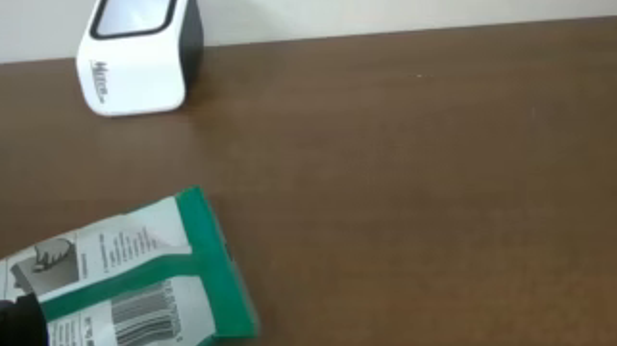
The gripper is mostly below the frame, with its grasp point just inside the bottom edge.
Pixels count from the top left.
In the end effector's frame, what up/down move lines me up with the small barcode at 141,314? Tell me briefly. Move the gripper 15.1 centimetres down.
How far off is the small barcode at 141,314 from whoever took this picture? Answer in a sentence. The camera is separated from the small barcode at 141,314 by 31.3 centimetres.
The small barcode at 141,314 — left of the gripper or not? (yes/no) yes
